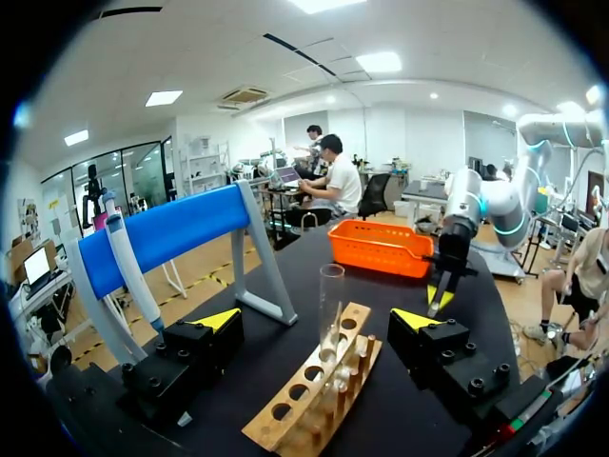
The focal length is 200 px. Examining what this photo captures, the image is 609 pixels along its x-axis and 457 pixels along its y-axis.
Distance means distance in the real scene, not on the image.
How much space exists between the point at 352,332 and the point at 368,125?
543.6 cm

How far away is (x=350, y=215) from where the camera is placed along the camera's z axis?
2029mm

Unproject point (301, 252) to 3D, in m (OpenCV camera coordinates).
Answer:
(-0.040, 0.049, 0.654)

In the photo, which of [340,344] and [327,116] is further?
[327,116]

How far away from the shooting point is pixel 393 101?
12.457 feet

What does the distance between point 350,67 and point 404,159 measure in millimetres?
2819

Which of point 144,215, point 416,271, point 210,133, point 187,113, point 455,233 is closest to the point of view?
point 144,215

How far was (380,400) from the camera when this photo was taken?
0.21 m

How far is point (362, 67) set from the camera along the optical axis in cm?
228.5

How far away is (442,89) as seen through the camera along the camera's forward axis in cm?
240.7

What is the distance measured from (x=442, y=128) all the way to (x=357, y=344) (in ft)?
17.72

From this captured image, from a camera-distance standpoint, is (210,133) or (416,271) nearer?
(416,271)

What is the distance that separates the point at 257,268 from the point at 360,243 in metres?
0.30

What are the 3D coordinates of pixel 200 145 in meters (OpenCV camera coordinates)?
(-2.584, -2.115, 3.736)

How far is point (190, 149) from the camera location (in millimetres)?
3638

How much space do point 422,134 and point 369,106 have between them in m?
1.57

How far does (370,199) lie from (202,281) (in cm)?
206.2

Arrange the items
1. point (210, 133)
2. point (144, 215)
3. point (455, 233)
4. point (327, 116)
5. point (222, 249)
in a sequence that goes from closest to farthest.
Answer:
1. point (144, 215)
2. point (455, 233)
3. point (222, 249)
4. point (210, 133)
5. point (327, 116)

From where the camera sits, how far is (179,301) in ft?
4.99

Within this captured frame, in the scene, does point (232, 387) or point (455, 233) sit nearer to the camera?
point (232, 387)

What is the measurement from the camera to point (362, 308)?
0.28m

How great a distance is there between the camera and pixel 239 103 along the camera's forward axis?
361.5 cm

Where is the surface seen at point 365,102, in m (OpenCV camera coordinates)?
(1.301, -3.374, 4.092)
